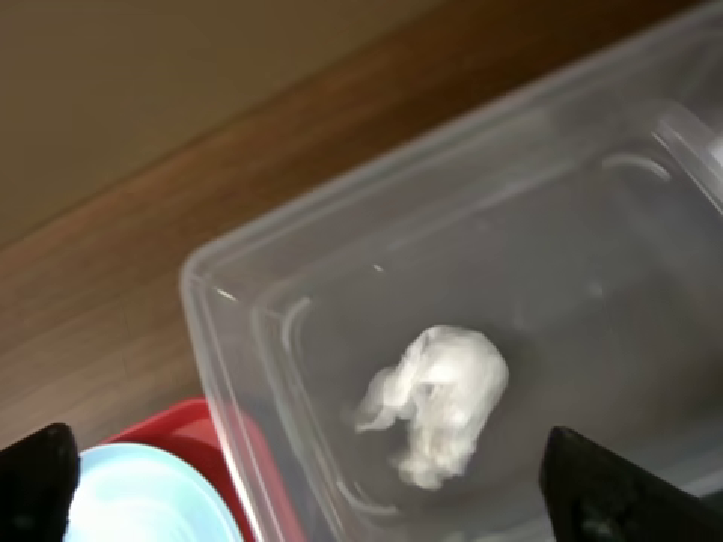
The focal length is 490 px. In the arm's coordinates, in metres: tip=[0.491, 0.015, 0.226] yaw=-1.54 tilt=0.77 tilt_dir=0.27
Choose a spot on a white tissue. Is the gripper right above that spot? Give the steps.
White tissue: pixel (439, 392)
Spot straight below the gripper: (391, 436)
Error right in the picture ≈ 0.031 m
Error up in the picture ≈ 0.023 m
Picture right, in the arm's axes = (cos(yaw), sin(yaw)) = (cos(-1.54), sin(-1.54)) = (0.031, -1.000)
Picture up, in the arm's axes = (-sin(yaw), cos(yaw)) = (1.000, 0.031)
Move = error right × picture right + error up × picture up = 0.031 × (0.031, -1.000) + 0.023 × (1.000, 0.031) = (0.024, -0.030) m
Goal = tip + move = (0.491, 0.015) + (0.024, -0.030) = (0.515, -0.015) m
Length of the move = √(0.024² + (-0.030)²) = 0.038 m
Lined up (within 0.02 m)? 0.038 ≥ 0.02, so no
